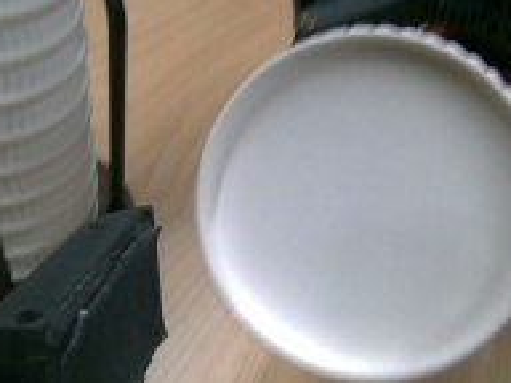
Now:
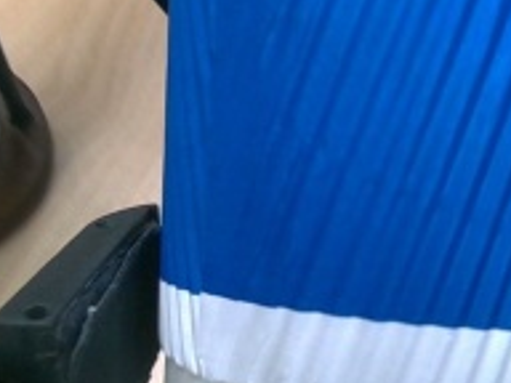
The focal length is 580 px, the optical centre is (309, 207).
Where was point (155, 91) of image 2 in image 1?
hidden
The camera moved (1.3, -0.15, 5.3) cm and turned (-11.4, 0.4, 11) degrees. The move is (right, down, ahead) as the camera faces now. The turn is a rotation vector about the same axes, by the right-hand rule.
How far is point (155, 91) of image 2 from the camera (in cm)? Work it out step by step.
Same point in image 1: hidden, so can't triangulate
Depth by eye ≈ 25.3 cm
